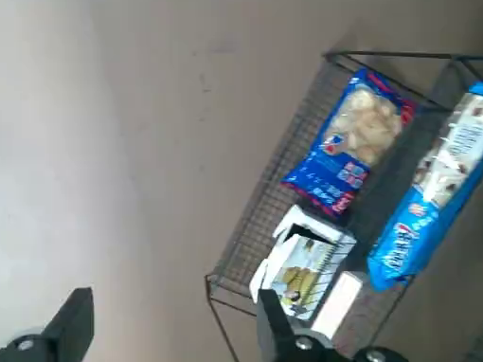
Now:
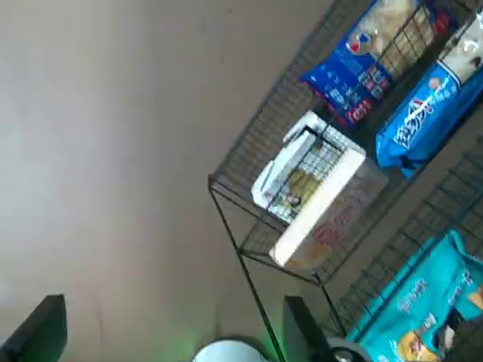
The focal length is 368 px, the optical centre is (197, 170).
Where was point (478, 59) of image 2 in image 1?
[453, 185]
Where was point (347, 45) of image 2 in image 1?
[322, 147]
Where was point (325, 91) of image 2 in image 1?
[308, 189]
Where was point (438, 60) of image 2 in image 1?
[415, 183]
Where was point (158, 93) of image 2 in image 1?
[143, 207]
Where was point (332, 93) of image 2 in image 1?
[315, 191]
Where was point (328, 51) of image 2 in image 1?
[304, 148]
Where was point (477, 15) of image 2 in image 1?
[445, 139]
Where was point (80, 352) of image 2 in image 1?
out of view
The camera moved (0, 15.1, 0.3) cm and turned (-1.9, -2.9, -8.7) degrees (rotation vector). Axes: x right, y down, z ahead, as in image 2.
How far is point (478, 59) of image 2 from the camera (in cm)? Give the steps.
In image 1: (453, 185)
Lens distortion: small
With the camera's turn undone = (453, 185) rotated by (1.9, 2.9, 8.7) degrees = (476, 214)
Disparity in y = 214 - 59 = 155 px
Pixels from centre = 214 - 170 = 44 px
Depth = (focal length · move down - pixels from centre · move ahead) / disparity = (368 · 15.1 - 44 · 0.3) / 155 = (5556.8 - 13.2) / 155 = 5543.6 / 155 = 35.8 cm
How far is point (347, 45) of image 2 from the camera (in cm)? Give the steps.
In image 1: (322, 147)
Lens distortion: small
With the camera's turn undone = (322, 147) rotated by (1.9, 2.9, 8.7) degrees = (346, 155)
Disparity in y = 155 - 45 = 110 px
Pixels from centre = 155 - 170 = -15 px
Depth = (focal length · move down - pixels from centre · move ahead) / disparity = (368 · 15.1 - (-15) · 0.3) / 110 = (5556.8 - (-4.5)) / 110 = 5561.3 / 110 = 50.6 cm
